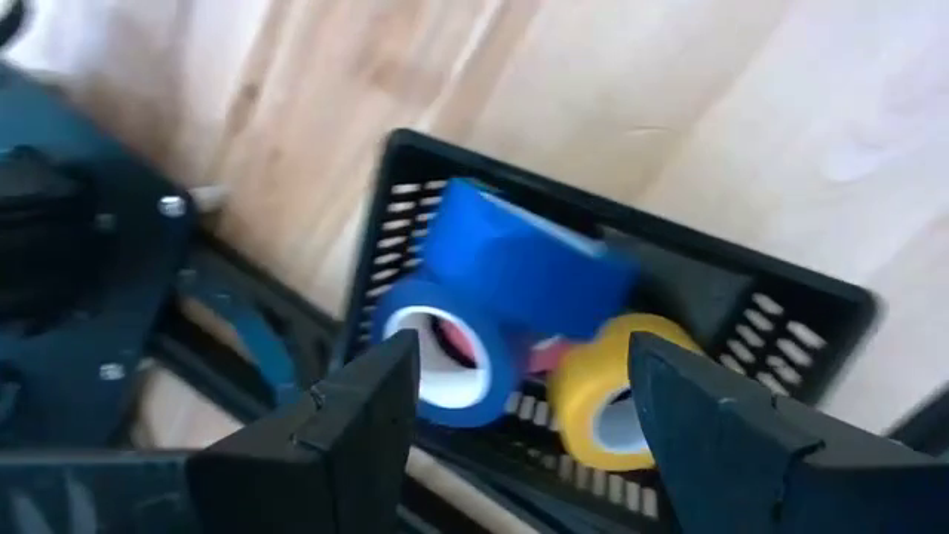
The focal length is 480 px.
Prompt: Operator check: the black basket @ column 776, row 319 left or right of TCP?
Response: right

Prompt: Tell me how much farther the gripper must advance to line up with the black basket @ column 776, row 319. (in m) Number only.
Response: 0.058

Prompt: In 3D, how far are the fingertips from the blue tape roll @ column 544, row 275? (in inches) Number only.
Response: 1.3

